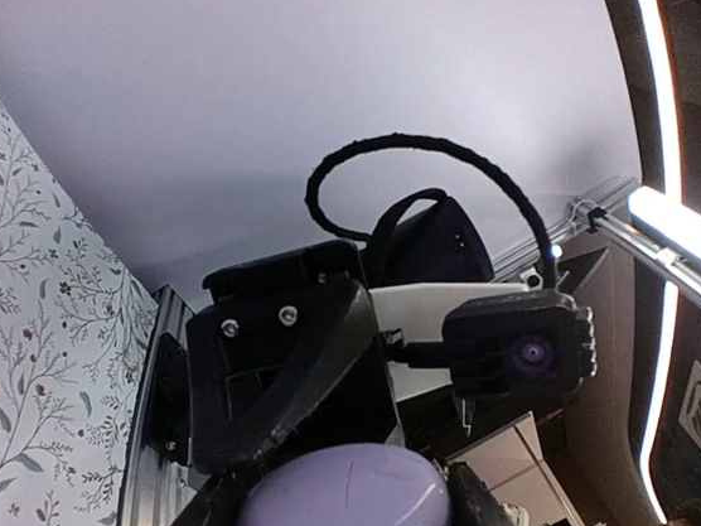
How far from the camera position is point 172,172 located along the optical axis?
0.579 meters

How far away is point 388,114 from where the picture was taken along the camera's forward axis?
2.016ft

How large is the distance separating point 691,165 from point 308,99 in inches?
78.91

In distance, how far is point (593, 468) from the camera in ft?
13.605

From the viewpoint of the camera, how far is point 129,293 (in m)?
0.544

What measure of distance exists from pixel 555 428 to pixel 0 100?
5.491 meters

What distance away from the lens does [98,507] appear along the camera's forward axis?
294 millimetres

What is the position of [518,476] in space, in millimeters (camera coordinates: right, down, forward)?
(1483, 1853, 3258)

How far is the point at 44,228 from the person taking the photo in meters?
0.422

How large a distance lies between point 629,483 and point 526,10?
4.934 m

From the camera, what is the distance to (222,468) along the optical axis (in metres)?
0.081

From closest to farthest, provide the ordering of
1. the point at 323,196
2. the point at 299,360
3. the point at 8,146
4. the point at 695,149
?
1. the point at 299,360
2. the point at 8,146
3. the point at 323,196
4. the point at 695,149

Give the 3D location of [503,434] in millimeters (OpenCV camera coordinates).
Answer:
(1336, 1479, 3376)

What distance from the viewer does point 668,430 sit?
2.818 metres

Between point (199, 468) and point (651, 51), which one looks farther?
point (651, 51)

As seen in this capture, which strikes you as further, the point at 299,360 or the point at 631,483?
the point at 631,483

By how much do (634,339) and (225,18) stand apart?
144.92 inches

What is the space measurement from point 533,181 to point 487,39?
270 millimetres

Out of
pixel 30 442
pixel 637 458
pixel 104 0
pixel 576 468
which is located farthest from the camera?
pixel 576 468

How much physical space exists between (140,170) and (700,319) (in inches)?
123.76

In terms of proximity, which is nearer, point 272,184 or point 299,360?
point 299,360

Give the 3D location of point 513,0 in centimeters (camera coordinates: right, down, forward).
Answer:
(25.7, -41.0, 55.6)

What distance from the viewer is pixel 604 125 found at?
27.45 inches
